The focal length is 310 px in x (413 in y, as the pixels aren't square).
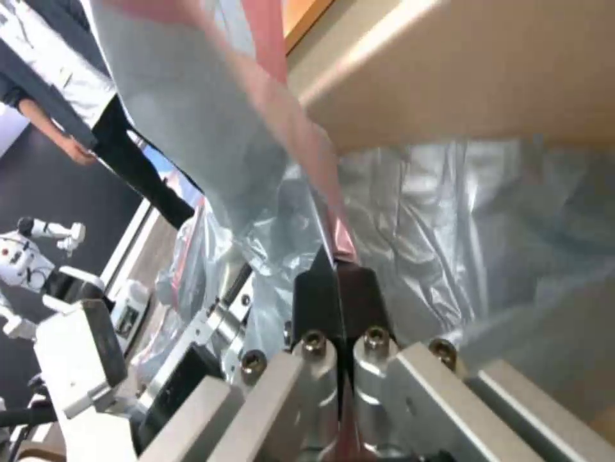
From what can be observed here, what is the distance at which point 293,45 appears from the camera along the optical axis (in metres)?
0.398
